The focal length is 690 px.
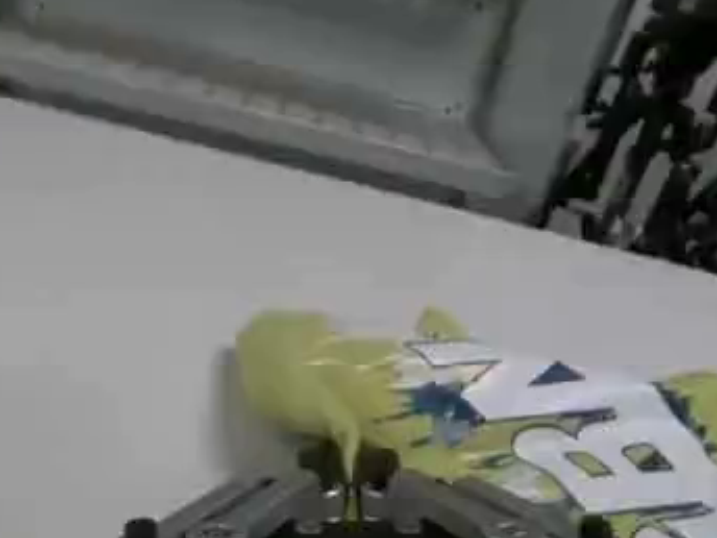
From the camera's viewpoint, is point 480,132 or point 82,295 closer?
point 82,295

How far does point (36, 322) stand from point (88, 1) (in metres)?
1.16

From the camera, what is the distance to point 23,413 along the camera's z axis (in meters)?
0.23

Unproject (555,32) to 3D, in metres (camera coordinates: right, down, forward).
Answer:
(0.286, -0.346, 1.042)

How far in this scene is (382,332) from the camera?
0.35 metres

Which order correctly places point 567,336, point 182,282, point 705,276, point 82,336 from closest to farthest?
point 82,336 → point 182,282 → point 567,336 → point 705,276

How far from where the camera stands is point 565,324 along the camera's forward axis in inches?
16.88

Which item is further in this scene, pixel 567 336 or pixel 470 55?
pixel 470 55

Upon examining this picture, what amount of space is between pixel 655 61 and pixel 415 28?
16.46 inches

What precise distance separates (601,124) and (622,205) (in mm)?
201

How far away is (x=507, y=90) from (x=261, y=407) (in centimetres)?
103.2

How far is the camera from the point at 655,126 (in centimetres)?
114.5

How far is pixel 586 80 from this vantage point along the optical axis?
0.90 m

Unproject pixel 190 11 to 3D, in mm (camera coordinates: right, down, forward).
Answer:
(-313, -477, 1267)

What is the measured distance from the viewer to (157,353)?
0.918 feet

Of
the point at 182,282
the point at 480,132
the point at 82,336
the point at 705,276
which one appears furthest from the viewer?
the point at 480,132

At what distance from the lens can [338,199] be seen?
0.52 metres

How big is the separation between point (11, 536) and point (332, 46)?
4.060ft

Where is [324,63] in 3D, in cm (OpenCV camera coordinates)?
(-6.9, -39.1, 132.5)

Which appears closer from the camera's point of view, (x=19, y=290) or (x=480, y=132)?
(x=19, y=290)

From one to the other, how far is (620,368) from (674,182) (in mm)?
789

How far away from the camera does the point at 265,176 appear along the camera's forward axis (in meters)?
0.53

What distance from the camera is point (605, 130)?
127.4cm
